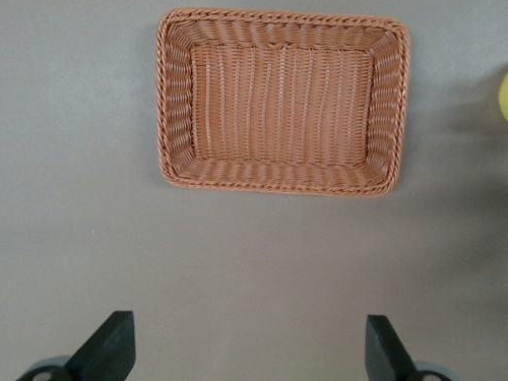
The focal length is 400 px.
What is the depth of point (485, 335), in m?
0.67
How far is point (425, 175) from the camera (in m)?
0.62
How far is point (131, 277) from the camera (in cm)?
65.7
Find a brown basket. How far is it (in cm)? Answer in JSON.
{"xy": [284, 102], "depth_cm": 59.9}
